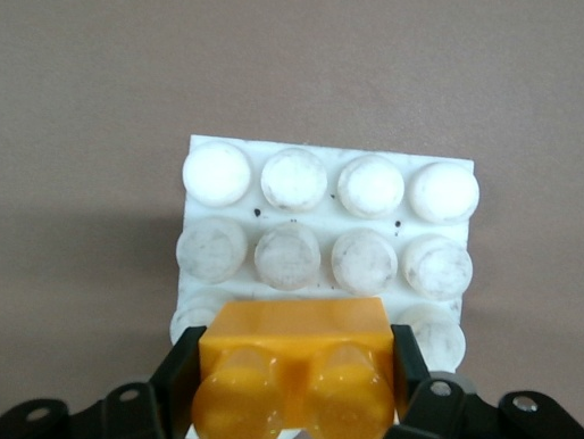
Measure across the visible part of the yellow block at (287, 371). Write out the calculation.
Real size: about 6.0 cm
Edge pixels: (202, 371), (391, 371)
Apparent size = 391 - 202 = 189 px
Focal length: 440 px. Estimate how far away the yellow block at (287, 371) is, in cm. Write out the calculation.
Distance = focal length * real size / apparent size = 440 * 6.0 / 189 = 14.0 cm
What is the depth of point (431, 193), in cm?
18.1
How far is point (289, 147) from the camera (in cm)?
19.3
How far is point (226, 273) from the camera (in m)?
0.179
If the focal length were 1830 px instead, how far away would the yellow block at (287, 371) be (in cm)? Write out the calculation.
Distance = focal length * real size / apparent size = 1830 * 6.0 / 189 = 58.1 cm
